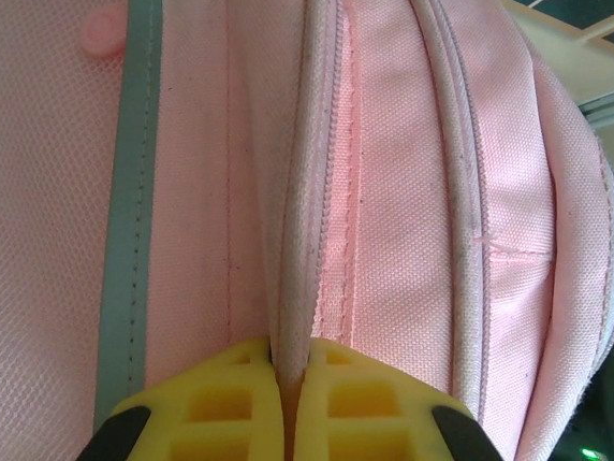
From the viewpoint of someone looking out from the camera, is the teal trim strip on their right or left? left
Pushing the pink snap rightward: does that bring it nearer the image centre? yes
